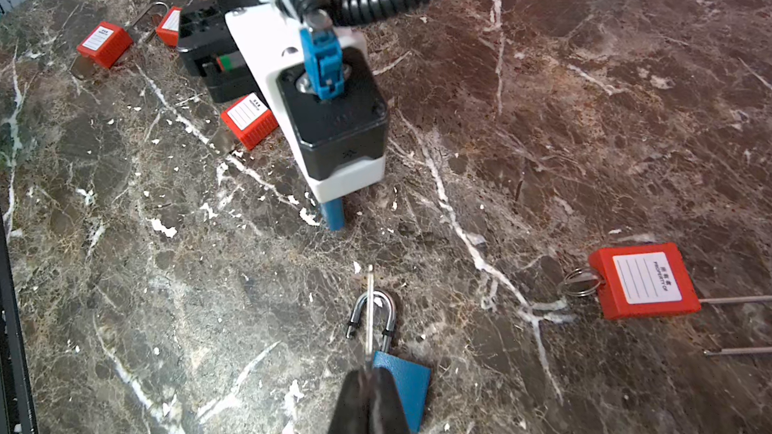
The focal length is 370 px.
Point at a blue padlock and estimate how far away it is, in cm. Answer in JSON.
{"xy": [409, 373], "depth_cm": 23.0}
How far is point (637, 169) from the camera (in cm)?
26.9
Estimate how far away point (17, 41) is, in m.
0.491
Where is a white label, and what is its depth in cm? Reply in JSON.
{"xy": [644, 269], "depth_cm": 22.3}
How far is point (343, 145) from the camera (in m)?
0.119
